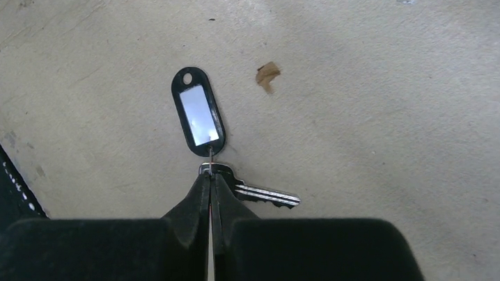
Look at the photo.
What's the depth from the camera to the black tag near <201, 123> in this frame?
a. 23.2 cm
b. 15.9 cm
b
